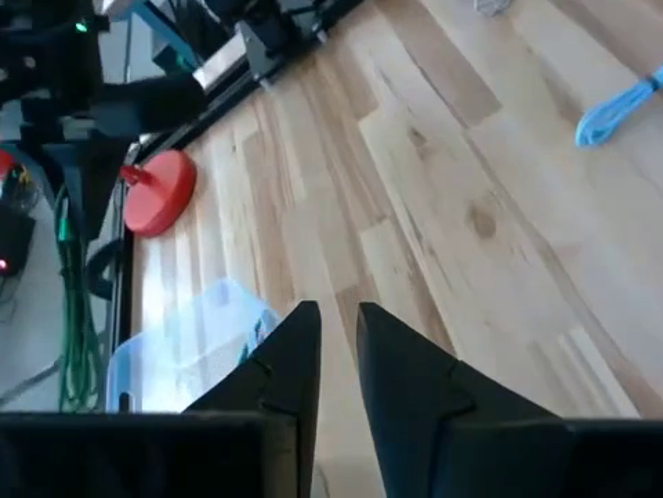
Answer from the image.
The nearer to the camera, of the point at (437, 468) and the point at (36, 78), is the point at (437, 468).
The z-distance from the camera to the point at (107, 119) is 24 cm.
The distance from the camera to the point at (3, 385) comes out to 287 cm.
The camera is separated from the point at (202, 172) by 69 cm.
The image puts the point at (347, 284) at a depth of 45 cm.
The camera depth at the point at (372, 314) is 10 cm.
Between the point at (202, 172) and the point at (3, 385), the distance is 317 cm.
